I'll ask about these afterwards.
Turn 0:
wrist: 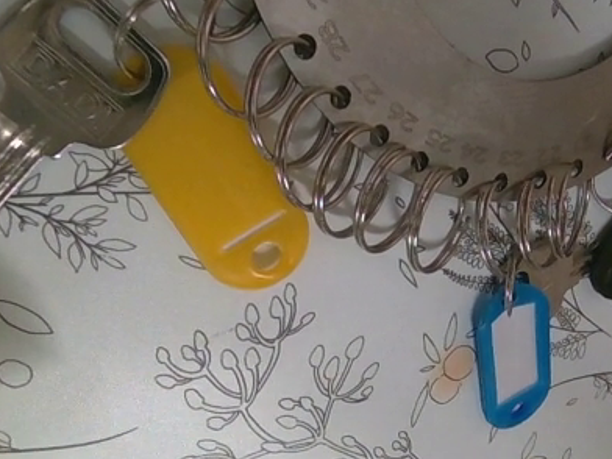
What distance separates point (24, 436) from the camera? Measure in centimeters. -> 11.7 centimetres
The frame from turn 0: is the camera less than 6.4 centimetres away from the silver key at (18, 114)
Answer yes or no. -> no
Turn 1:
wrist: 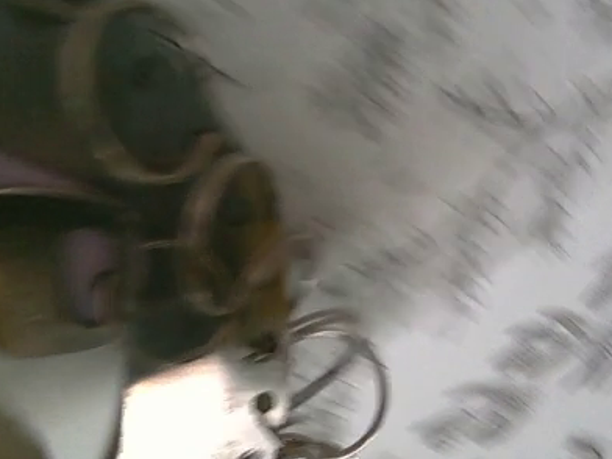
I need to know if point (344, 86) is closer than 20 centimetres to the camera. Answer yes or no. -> yes
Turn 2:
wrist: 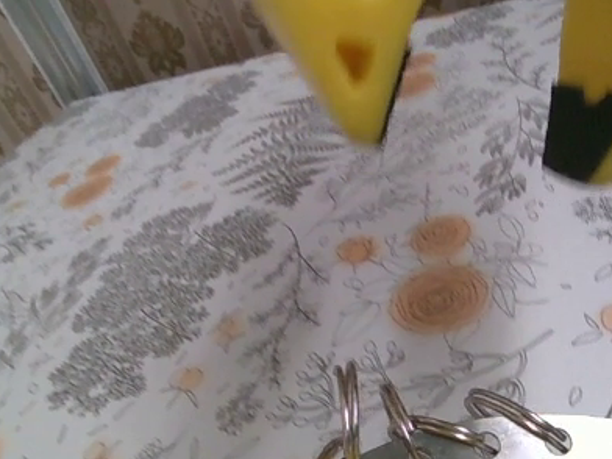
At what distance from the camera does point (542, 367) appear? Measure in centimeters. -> 19.0 centimetres
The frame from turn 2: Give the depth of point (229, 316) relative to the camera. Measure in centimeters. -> 27.0 centimetres
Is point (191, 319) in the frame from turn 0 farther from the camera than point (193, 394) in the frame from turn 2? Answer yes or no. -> no
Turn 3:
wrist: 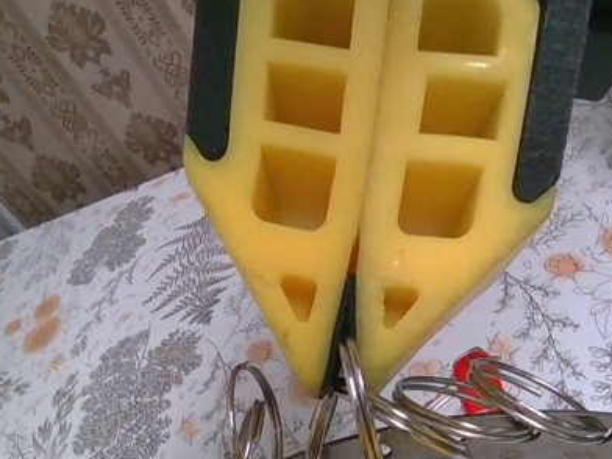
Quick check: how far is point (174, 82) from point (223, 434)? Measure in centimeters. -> 44.3 centimetres
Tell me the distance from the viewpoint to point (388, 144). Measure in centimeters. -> 8.2 centimetres
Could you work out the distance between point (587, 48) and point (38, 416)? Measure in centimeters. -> 46.9 centimetres
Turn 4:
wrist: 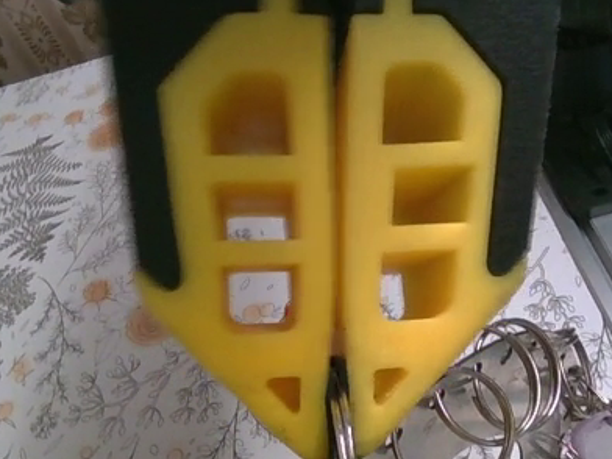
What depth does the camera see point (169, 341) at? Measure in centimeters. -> 37.5 centimetres
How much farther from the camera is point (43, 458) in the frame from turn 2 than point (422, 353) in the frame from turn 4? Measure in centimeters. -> 15.2 centimetres
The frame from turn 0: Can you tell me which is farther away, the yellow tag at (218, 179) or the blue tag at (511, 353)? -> the blue tag
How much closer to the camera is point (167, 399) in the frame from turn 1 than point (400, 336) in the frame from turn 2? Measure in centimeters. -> 12.5 centimetres
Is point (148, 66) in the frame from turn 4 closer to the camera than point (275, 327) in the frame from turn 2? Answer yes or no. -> yes
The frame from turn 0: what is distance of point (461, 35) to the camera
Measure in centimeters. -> 12.6 centimetres
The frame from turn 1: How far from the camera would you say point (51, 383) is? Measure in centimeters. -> 9.0 centimetres
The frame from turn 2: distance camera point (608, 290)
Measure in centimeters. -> 20.7 centimetres
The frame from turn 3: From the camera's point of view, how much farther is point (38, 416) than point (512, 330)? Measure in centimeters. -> 13.4 centimetres
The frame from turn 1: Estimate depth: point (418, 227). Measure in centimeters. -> 10.9 centimetres
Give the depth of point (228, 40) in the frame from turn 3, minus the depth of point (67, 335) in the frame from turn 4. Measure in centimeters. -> -31.5 centimetres
